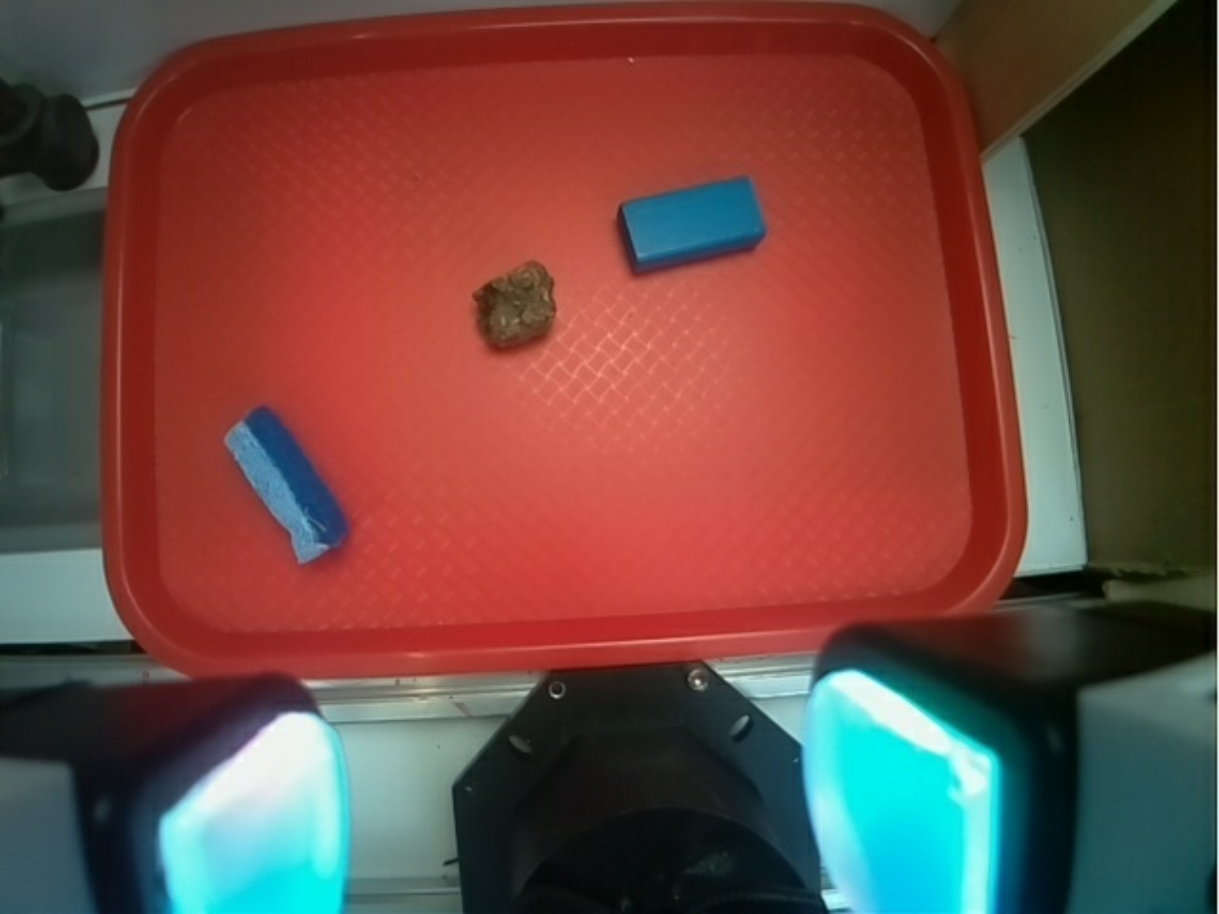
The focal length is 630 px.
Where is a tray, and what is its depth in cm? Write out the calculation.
Pixel: (751, 452)
Edges: (105, 361), (1001, 314)
Span in the image = √((1001 - 105)² + (361 - 314)²) = 897 px
Real span ≈ 41.9 cm
Depth = focal length × real span / span in the image = 630 × 41.9 / 897 = 29.4 cm
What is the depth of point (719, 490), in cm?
29.2
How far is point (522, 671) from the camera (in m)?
0.27
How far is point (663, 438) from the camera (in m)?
0.29
